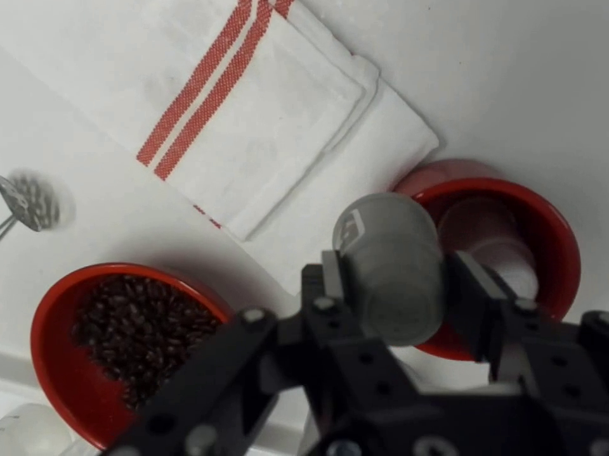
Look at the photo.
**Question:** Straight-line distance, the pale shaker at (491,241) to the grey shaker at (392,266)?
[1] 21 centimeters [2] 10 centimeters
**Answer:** [2]

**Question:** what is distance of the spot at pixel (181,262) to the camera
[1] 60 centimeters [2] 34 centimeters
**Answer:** [2]

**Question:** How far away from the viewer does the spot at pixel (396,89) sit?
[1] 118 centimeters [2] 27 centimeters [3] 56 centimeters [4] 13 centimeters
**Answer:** [2]

